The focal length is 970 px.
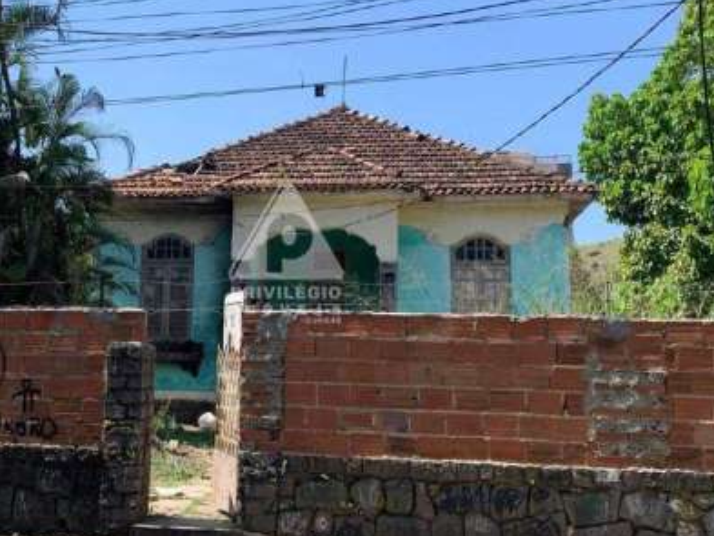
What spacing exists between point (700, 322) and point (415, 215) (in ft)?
35.7

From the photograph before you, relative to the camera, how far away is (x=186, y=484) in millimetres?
10924

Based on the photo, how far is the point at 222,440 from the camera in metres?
9.17

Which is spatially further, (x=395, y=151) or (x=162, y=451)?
(x=395, y=151)

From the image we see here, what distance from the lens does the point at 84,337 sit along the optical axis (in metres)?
8.11

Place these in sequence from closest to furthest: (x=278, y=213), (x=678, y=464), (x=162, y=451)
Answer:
(x=678, y=464), (x=162, y=451), (x=278, y=213)

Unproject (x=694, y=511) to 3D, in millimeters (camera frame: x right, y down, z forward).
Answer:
(2503, 1809, 7434)

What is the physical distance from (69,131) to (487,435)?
1037 cm

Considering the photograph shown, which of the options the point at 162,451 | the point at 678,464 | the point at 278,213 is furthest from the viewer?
the point at 278,213

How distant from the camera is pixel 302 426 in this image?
780 centimetres

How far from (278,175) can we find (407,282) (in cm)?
310

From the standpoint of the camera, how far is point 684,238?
17470 millimetres

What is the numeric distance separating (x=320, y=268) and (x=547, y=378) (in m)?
10.2

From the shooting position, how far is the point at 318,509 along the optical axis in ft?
25.3

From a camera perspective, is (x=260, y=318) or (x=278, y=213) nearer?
(x=260, y=318)

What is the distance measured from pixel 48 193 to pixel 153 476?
19.5 ft

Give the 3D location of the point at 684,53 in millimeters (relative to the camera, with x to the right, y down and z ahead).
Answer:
(6190, -4075, 18848)

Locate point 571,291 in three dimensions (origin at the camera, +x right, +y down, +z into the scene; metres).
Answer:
(3.80, 0.42, 17.59)

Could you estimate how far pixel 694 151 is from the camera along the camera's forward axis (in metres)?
17.8

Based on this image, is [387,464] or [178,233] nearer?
[387,464]

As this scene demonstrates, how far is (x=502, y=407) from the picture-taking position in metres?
7.67

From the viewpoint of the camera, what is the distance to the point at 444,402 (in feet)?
25.3

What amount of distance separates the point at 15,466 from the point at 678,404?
5.37m
